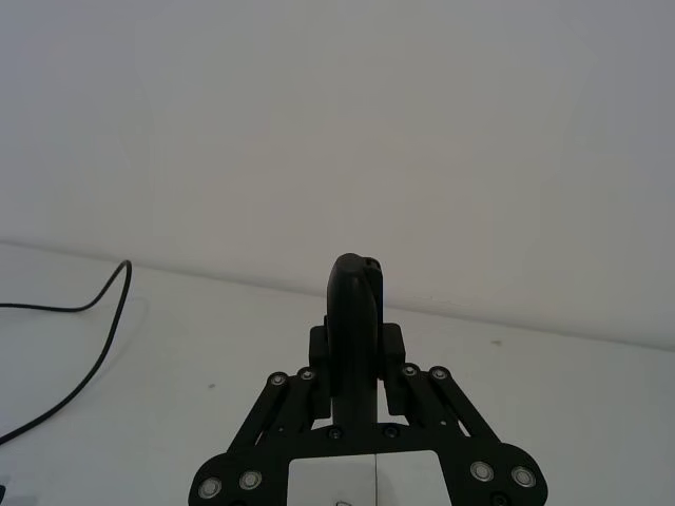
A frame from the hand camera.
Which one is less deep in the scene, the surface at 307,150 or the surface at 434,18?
the surface at 434,18
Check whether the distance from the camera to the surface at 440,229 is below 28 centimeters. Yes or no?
no
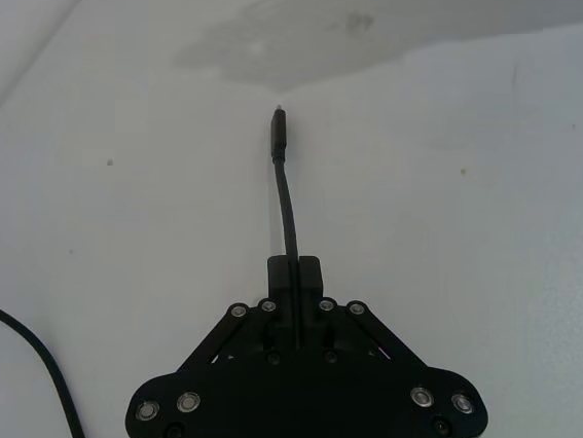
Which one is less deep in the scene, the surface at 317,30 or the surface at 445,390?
the surface at 445,390
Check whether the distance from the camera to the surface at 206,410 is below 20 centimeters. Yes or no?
yes
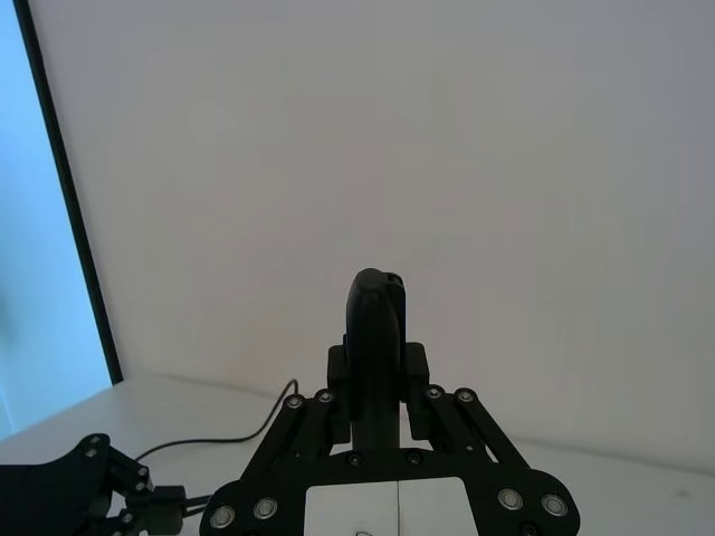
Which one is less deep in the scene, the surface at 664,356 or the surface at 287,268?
the surface at 664,356
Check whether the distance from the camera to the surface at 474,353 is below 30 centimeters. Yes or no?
no
